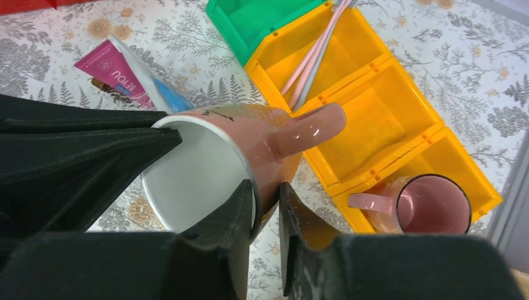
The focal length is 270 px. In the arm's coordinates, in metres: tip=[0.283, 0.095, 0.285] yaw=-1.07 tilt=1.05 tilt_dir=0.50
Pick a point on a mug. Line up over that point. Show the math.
Mug: at (419, 203)
Where the gripper would land: (265, 186)
Error right in the picture ~ 0.215 m
Error up in the picture ~ -0.014 m
Picture right, in the arm's axes = (cos(yaw), sin(yaw)) = (cos(-1.07), sin(-1.07)) = (0.480, -0.877)
Picture up, in the arm's axes = (-sin(yaw), cos(yaw)) = (0.877, 0.480)
Move = error right * picture right + error up * picture up = 0.215 * (0.480, -0.877) + (-0.014) * (0.877, 0.480) = (0.091, -0.195) m
Target = tip + move = (0.283, 0.095) + (0.091, -0.195) = (0.374, -0.100) m
Distance to move = sqrt(0.091**2 + (-0.195)**2) = 0.215 m
Lined up already (within 0.02 m)? 0.215 >= 0.02, so no
